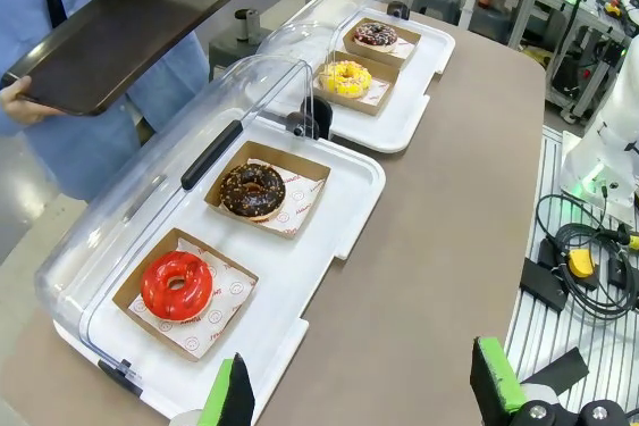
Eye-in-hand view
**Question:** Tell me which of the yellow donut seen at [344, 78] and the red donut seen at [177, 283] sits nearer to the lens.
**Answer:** The red donut

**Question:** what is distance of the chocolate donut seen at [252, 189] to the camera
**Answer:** 57.4 centimeters

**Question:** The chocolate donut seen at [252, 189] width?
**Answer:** 9.2 centimeters

